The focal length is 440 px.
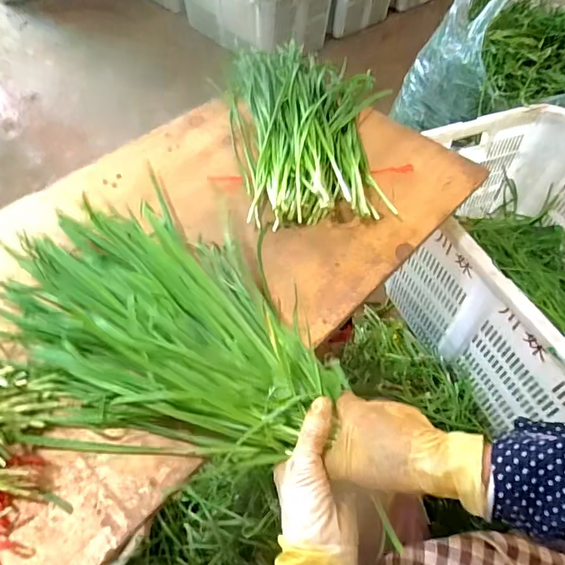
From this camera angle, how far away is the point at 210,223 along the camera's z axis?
1.952 feet

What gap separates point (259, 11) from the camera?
181.5 centimetres

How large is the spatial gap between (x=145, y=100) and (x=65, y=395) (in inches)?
68.03

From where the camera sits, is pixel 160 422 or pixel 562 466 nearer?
pixel 562 466

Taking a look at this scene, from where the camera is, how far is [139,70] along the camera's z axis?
2.066 metres

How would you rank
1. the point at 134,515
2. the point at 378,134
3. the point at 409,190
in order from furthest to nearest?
the point at 378,134 → the point at 409,190 → the point at 134,515

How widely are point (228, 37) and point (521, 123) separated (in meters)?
1.502

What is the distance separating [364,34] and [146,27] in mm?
1186

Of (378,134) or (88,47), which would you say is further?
(88,47)

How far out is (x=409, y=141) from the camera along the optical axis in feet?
2.463

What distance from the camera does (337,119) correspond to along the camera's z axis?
0.722m

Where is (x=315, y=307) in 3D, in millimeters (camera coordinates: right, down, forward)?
(40, 31, 537)

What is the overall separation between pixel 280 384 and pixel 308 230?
282 millimetres

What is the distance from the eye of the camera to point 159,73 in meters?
2.008

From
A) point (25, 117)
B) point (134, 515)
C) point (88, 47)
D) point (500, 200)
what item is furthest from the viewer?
point (88, 47)

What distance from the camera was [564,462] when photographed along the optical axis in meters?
0.273

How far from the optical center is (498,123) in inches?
37.10

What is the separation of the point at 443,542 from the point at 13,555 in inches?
16.77

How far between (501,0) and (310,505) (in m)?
1.367

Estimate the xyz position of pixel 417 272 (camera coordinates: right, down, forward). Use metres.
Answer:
(0.277, -0.020, 0.902)

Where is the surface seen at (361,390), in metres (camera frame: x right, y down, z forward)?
(0.125, 0.170, 0.698)

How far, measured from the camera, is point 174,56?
6.777 ft

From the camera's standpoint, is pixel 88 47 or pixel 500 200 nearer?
pixel 500 200
